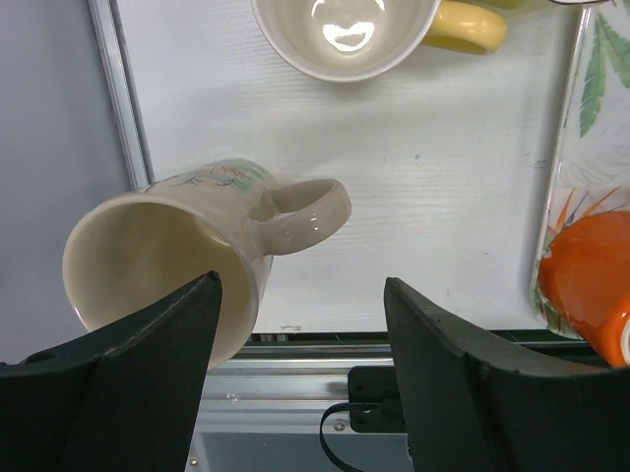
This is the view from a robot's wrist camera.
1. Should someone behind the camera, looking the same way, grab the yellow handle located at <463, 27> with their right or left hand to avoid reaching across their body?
right
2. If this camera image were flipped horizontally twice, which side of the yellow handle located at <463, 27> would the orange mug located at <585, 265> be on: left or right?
right
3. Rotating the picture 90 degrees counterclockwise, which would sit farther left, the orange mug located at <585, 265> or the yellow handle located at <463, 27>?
the yellow handle
